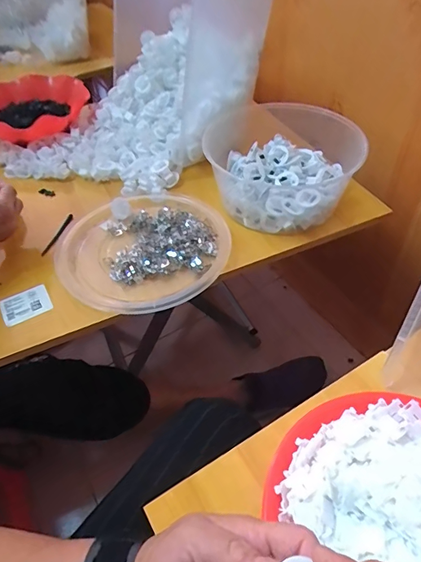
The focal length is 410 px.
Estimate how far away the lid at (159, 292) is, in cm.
58.3
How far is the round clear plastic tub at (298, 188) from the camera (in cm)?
65.4
